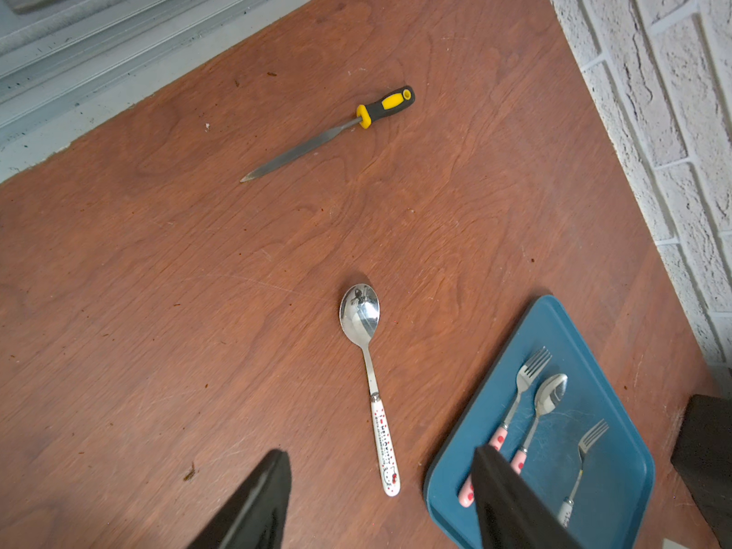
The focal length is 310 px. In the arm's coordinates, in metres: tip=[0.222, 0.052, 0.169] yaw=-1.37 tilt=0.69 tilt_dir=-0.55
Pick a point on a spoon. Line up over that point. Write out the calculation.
Spoon: at (358, 309)
Going straight down, the gripper lands at: (280, 352)
Error right in the picture ~ 0.060 m
Error up in the picture ~ 0.030 m
Picture right, in the arm's axes = (cos(yaw), sin(yaw)) = (cos(-1.37), sin(-1.37)) = (0.199, -0.980)
Picture up, in the arm's axes = (-sin(yaw), cos(yaw)) = (0.980, 0.199)
Move = error right * picture right + error up * picture up = 0.060 * (0.199, -0.980) + 0.030 * (0.980, 0.199) = (0.041, -0.053) m
Target = tip + move = (0.222, 0.052) + (0.041, -0.053) = (0.263, -0.001) m
Distance to move = sqrt(0.041**2 + (-0.053)**2) = 0.067 m
Lined up before the move (within 0.02 m)? 0.067 >= 0.02, so no
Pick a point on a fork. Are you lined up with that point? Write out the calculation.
Fork: at (532, 367)
Going straight down, the gripper lands at: (280, 352)
Error right in the picture ~ 0.288 m
Error up in the picture ~ -0.043 m
Picture right, in the arm's axes = (cos(yaw), sin(yaw)) = (cos(-1.37), sin(-1.37)) = (0.199, -0.980)
Picture up, in the arm's axes = (-sin(yaw), cos(yaw)) = (0.980, 0.199)
Move = error right * picture right + error up * picture up = 0.288 * (0.199, -0.980) + (-0.043) * (0.980, 0.199) = (0.015, -0.291) m
Target = tip + move = (0.222, 0.052) + (0.015, -0.291) = (0.237, -0.239) m
Distance to move = sqrt(0.015**2 + (-0.291)**2) = 0.291 m
Lined up (within 0.02 m)? 0.291 >= 0.02, so no
